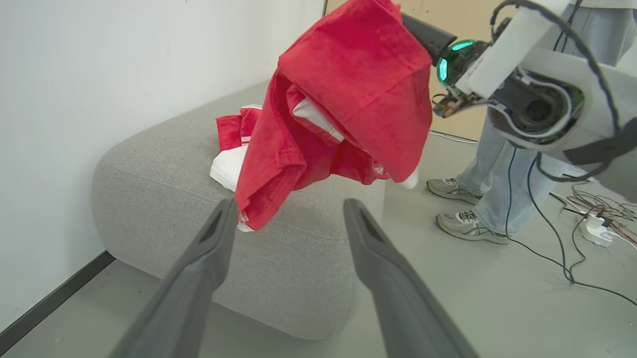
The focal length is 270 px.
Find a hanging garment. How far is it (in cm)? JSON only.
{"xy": [350, 83], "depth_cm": 19.6}
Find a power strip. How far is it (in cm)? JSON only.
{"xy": [592, 226], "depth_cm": 103.0}
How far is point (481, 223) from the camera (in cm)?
91.2
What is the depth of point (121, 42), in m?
0.51
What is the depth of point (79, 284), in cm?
59.0
